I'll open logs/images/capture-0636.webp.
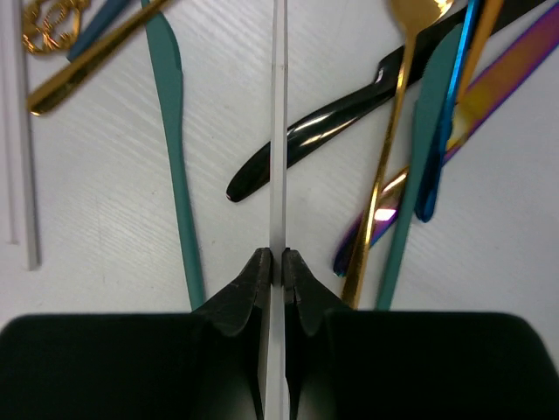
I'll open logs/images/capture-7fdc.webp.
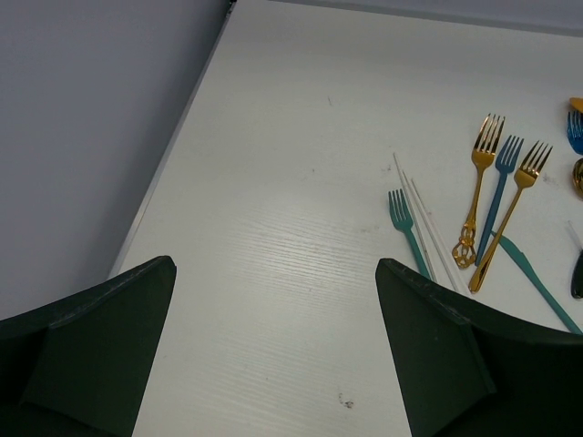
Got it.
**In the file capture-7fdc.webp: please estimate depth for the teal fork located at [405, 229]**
around 16.3 in

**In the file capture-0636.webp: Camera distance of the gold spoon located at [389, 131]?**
around 7.0 in

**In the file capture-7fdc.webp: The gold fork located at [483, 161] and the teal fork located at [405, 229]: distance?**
around 5.4 in

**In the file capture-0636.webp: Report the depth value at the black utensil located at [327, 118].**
around 6.8 in

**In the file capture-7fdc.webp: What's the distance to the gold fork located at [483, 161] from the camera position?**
around 17.3 in

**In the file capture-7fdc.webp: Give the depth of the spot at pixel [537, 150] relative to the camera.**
around 17.4 in

